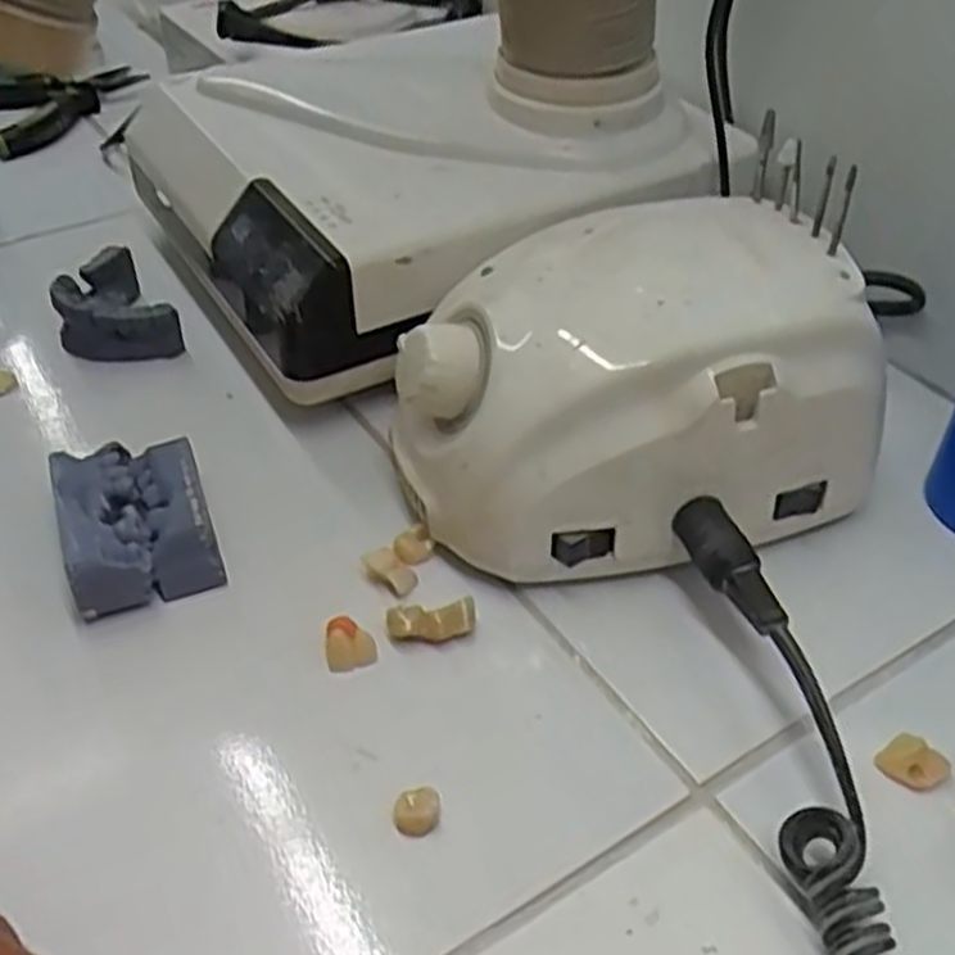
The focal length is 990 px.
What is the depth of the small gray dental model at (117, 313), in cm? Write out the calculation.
Endpoints: (53, 306), (174, 307)
Actual size: about 5.0 cm
Size in the image = sqrt((174 - 53)^2 + (307 - 306)^2) = 121 px
Distance = focal length * actual size / size in the image = 990 * 5.0 / 121 = 40.9 cm
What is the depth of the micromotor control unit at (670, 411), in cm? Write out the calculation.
Endpoints: (395, 390), (884, 390)
Actual size: about 15.3 cm
Size in the image = 884 - 395 = 489 px
Distance = focal length * actual size / size in the image = 990 * 15.3 / 489 = 31.0 cm
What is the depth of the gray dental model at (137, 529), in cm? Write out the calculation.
Endpoints: (108, 443), (147, 603)
Actual size: about 5.2 cm
Size in the image = sqrt((147 - 108)^2 + (603 - 443)^2) = 165 px
Distance = focal length * actual size / size in the image = 990 * 5.2 / 165 = 31.2 cm
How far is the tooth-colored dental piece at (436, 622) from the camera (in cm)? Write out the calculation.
Endpoints: (387, 629), (475, 615)
Actual size: about 2.6 cm
Size in the image = sqrt((475 - 387)^2 + (629 - 615)^2) = 89 px
Distance = focal length * actual size / size in the image = 990 * 2.6 / 89 = 28.9 cm
